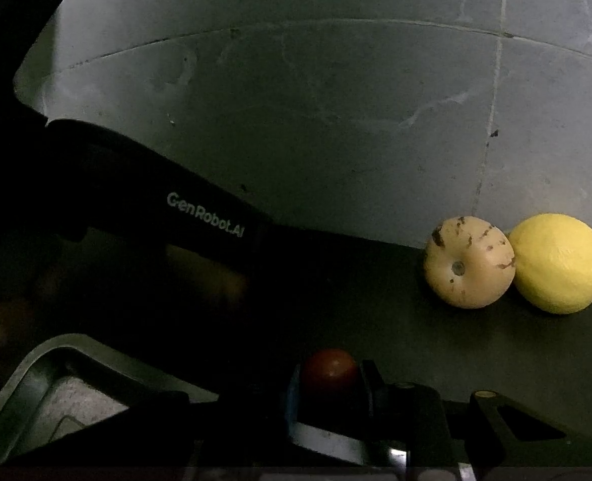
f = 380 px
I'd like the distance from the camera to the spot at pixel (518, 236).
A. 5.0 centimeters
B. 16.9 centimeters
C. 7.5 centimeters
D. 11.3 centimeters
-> B
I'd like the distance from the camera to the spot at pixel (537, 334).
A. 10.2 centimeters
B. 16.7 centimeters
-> B
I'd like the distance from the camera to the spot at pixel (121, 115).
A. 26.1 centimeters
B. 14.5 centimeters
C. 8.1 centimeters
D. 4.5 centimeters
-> A
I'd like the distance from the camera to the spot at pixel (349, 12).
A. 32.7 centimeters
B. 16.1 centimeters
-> B
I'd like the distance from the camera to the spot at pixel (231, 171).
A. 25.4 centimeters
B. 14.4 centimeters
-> A
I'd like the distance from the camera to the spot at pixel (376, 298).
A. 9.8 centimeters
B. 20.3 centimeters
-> B
